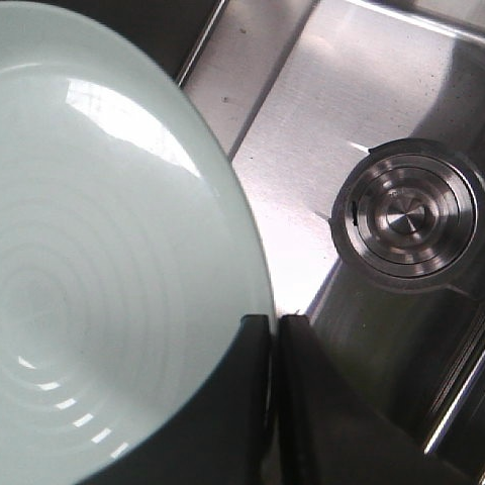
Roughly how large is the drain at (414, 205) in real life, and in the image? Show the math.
Real size ≈ 13.4 cm
Endpoints: (372, 279), (446, 149)
Size in the image = √((446 - 372)² + (279 - 149)²) = 150 px
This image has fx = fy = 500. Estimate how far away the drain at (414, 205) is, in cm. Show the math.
Distance from the camera = focal length × real size / size in the image = 500 × 13.4 / 150 = 44.7 cm
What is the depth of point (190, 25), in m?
0.508
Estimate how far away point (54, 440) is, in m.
0.148
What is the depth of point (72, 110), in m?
0.146
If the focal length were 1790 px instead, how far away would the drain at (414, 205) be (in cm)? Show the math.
Distance from the camera = focal length × real size / size in the image = 1790 × 13.4 / 150 = 159.9 cm
